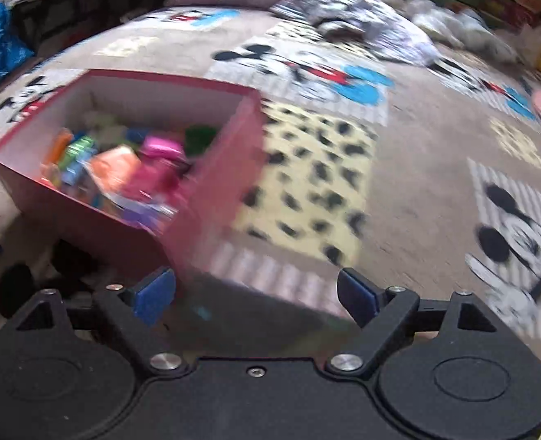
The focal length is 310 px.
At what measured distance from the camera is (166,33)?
698 mm

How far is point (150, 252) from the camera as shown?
20.1 centimetres

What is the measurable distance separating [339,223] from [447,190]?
0.182 meters

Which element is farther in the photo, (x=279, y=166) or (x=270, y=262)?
(x=279, y=166)

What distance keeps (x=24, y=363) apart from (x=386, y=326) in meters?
0.085

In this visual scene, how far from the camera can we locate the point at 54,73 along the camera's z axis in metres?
0.563

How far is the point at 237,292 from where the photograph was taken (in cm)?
24.3

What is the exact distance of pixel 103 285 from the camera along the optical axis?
0.867 ft

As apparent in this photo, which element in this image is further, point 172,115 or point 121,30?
point 121,30

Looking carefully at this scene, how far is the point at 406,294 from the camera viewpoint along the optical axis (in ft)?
0.285

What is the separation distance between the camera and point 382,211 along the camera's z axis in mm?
344

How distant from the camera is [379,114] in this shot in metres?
0.476

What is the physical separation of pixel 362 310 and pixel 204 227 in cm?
16.6

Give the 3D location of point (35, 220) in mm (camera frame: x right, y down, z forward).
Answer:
(-274, 5, 282)

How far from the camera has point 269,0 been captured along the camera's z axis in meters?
0.844

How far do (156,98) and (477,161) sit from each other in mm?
500

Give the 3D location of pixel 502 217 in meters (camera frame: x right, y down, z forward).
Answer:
(0.338, 0.002, 0.351)

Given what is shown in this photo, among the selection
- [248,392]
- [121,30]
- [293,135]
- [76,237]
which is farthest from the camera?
[121,30]

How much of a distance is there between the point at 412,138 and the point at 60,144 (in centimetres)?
51.4

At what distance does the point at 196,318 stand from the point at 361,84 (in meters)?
0.517

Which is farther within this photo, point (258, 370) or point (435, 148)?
point (435, 148)

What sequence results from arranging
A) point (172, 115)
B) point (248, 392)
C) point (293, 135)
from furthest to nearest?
point (293, 135) → point (172, 115) → point (248, 392)

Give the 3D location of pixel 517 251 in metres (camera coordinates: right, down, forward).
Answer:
(0.339, 0.049, 0.315)
